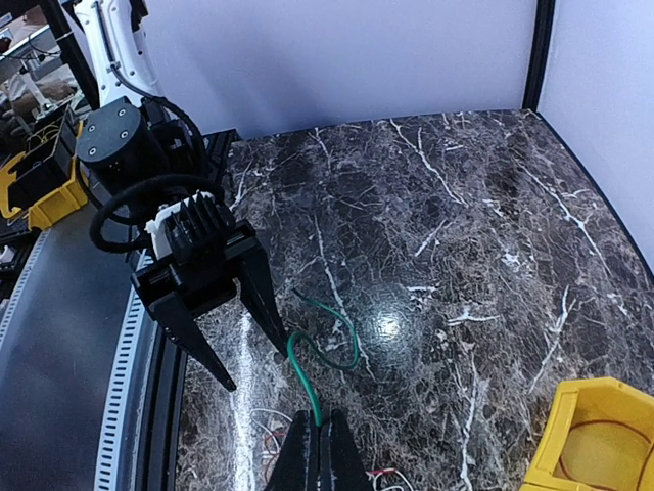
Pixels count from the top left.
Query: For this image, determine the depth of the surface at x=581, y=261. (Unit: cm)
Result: 41.9 centimeters
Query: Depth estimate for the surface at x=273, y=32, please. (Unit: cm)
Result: 60.1 centimeters
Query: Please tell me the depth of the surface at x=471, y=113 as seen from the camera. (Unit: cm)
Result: 68.4 centimeters
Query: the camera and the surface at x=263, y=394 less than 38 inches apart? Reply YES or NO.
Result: YES
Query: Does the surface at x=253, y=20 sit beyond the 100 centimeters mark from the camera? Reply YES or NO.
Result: NO
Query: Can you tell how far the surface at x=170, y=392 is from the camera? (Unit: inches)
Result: 15.9 inches
